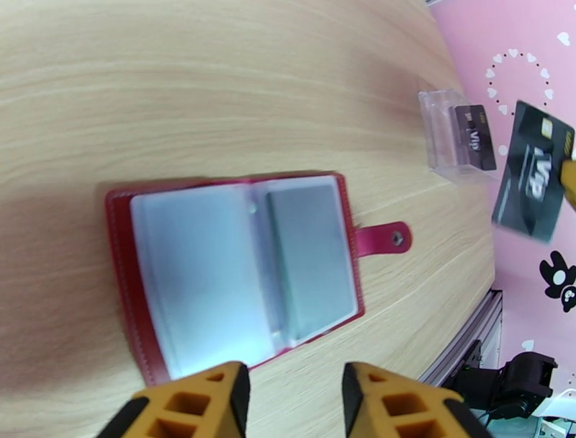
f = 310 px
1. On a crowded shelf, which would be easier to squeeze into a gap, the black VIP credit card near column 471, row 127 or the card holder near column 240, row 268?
the black VIP credit card
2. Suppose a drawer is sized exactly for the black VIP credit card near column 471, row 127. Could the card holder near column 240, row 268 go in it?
no
